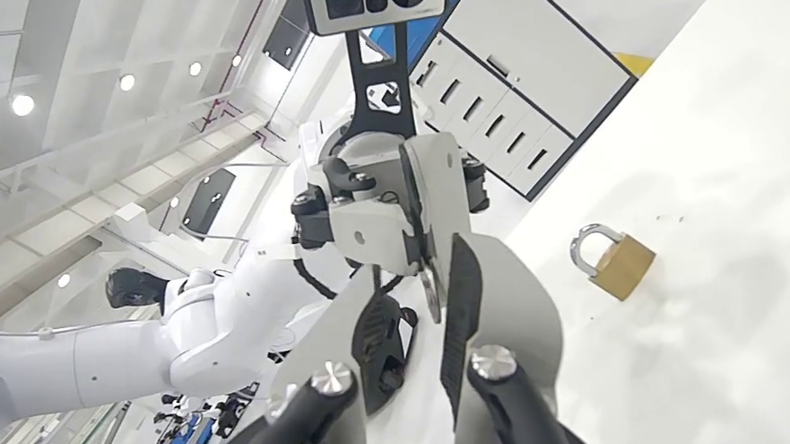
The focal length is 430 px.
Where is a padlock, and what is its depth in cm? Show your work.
Pixel: (613, 261)
Endpoints: (592, 281), (624, 234)
Apparent span = sqrt((624 - 592)**2 + (281 - 234)**2) = 57 px
True span ~ 4.2 cm
Depth = focal length * true span / apparent span = 430 * 4.2 / 57 = 31.7 cm
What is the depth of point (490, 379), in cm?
8.1
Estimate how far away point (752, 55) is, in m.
0.33
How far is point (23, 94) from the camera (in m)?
3.58
